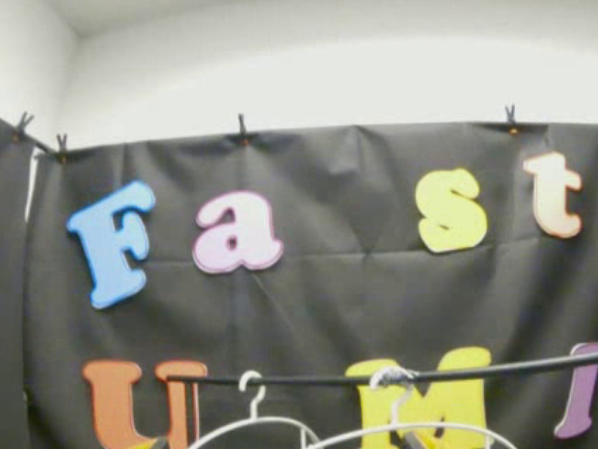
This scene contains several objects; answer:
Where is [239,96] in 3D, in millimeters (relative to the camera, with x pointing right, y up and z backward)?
(-274, 671, -1993)

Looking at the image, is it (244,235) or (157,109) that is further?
(157,109)

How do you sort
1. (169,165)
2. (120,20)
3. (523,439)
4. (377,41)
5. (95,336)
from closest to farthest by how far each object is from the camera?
(523,439)
(95,336)
(169,165)
(377,41)
(120,20)

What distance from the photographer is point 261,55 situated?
81.27 inches

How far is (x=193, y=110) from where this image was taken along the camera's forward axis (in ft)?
6.566

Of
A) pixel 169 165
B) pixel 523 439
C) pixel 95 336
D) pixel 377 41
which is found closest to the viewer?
pixel 523 439

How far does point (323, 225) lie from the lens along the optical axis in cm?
107.2

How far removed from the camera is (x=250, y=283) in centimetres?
101.3

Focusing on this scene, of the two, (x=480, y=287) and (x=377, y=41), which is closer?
(x=480, y=287)

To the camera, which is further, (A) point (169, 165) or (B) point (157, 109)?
(B) point (157, 109)

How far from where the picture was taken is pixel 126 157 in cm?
121.6

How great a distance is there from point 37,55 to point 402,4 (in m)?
1.950

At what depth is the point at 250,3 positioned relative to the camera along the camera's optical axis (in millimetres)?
2216

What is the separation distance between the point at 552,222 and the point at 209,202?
0.865 metres

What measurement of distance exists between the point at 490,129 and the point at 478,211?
12.11 inches

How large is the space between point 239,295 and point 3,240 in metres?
0.628

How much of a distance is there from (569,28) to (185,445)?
2.439m

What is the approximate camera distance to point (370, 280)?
100.3 cm

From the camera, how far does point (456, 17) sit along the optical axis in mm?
1977

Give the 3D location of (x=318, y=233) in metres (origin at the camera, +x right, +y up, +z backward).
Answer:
(0.045, -0.024, -1.062)

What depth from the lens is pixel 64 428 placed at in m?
0.871

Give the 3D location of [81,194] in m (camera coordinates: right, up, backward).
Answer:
(-0.609, 0.101, -1.156)

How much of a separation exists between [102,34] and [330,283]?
7.513 feet
